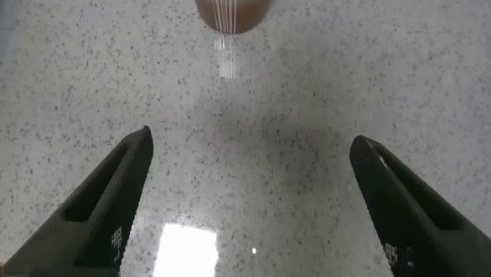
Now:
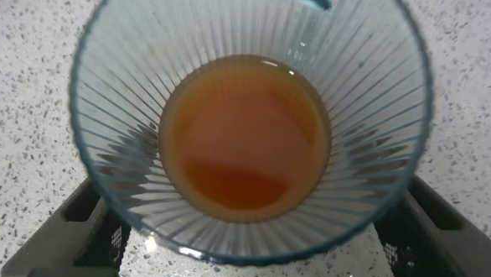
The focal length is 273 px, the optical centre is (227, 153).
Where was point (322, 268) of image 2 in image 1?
[279, 63]
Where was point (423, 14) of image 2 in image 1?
out of view
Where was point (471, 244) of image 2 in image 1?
on the gripper
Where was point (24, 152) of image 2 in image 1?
[90, 2]
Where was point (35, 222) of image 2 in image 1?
[103, 44]
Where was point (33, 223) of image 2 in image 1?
[102, 45]
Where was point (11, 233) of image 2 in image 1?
[88, 51]
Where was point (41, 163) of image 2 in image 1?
[102, 8]
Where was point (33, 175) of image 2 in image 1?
[98, 16]
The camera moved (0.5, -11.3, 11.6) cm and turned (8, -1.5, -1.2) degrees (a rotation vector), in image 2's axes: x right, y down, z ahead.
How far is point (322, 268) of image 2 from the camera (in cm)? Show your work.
In image 1: (279, 63)
Lens distortion: small
Without the rotation = (279, 63) rotated by (-8, 1.5, 1.2) degrees = (286, 104)
Parallax in y = 104 − 268 = -164 px
Pixels from centre = 104 − 153 = -49 px
Depth = (focal length × move down − pixels from centre × move ahead) ÷ parallax = (273 × (-11.3) − (-49) × 11.6) ÷ (-164) = (-3084.9 − (-568.4)) ÷ (-164) = -2516.5 ÷ (-164) = 15.3 cm
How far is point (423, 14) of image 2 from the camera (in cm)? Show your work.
In image 1: out of view, so can't triangulate
Depth ≈ 18.1 cm
